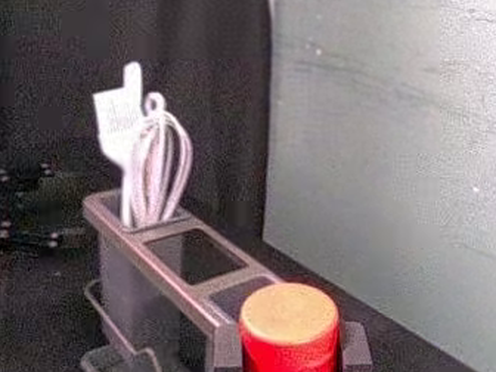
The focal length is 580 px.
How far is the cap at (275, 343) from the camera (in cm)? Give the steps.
Actual size ≈ 2.4 cm
Opposite edges: (241, 343), (340, 343)
Apparent size = 340 - 241 = 99 px
Distance = focal length · actual size / apparent size = 580 · 2.4 / 99 = 14.1 cm
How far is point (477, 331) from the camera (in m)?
0.852
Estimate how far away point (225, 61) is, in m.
1.068
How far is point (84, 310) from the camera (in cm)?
56.9
